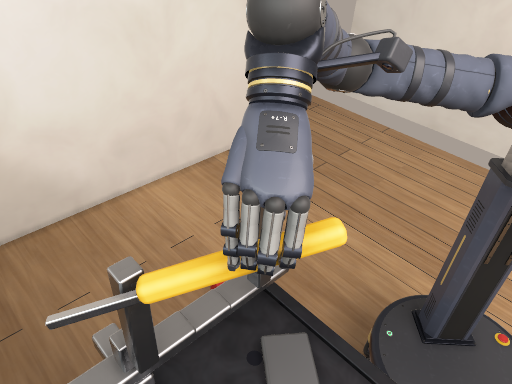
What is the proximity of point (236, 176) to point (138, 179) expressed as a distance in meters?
2.12

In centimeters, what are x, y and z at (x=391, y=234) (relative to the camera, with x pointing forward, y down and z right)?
(214.3, 23.1, 73.8)

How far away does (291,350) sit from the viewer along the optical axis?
0.63 m

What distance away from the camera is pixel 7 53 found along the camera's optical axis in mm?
1575

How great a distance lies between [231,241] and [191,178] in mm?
2163

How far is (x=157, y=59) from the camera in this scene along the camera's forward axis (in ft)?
6.73

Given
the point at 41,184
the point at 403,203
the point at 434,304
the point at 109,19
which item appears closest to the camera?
the point at 434,304

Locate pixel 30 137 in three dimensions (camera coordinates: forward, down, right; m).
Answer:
(1.790, -0.248, -1.025)

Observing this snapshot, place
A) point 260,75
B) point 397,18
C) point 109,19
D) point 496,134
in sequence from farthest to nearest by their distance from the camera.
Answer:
point 397,18
point 496,134
point 109,19
point 260,75

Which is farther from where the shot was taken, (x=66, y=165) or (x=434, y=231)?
(x=434, y=231)

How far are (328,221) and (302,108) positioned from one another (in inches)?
4.62

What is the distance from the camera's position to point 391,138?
302.8 cm

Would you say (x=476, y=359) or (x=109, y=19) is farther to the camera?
(x=109, y=19)

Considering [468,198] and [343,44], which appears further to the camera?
[468,198]

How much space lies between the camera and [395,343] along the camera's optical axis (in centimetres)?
131.7

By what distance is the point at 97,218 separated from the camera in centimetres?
212.5

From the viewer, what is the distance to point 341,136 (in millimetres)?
3012

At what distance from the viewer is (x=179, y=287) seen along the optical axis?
1.271 ft

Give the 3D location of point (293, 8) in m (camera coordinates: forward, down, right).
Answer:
(0.329, -0.153, 0.031)

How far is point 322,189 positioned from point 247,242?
2158mm

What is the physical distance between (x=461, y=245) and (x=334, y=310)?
73.8 centimetres

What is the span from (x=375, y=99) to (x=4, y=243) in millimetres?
2949

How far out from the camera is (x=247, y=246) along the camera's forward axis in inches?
13.02
